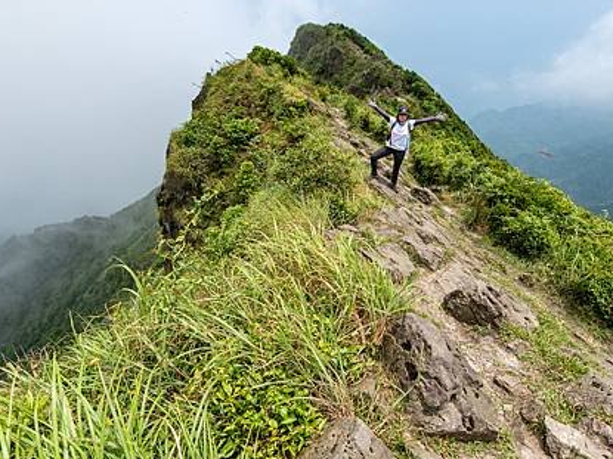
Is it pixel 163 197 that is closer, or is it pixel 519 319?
pixel 519 319

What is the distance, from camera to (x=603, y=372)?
6.58 m

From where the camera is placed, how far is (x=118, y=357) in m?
3.99

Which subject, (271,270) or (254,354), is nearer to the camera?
(254,354)

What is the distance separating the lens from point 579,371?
18.5 feet

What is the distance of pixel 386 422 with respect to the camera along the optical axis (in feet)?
12.7

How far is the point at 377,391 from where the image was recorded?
156 inches

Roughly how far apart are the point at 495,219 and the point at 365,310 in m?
8.51

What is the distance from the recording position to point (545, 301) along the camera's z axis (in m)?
9.15

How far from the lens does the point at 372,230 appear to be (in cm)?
775

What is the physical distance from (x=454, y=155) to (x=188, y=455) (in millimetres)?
16083

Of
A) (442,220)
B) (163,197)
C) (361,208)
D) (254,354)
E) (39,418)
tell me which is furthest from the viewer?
(163,197)

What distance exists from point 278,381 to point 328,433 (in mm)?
572

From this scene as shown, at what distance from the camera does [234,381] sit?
11.9ft

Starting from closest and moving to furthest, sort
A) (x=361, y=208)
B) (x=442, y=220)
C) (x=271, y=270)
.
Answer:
(x=271, y=270) → (x=361, y=208) → (x=442, y=220)

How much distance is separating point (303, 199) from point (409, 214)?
2.98m

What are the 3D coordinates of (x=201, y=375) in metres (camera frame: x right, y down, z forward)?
(-0.94, 1.30, 3.73)

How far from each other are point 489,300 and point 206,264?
416 cm

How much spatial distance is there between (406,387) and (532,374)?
7.25 feet

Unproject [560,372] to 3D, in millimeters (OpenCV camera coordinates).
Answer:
(3228, 1828, 5570)

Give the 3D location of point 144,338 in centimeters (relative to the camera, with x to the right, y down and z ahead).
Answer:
(-162, 108, 414)

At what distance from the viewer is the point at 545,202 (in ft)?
41.7

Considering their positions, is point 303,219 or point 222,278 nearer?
point 222,278
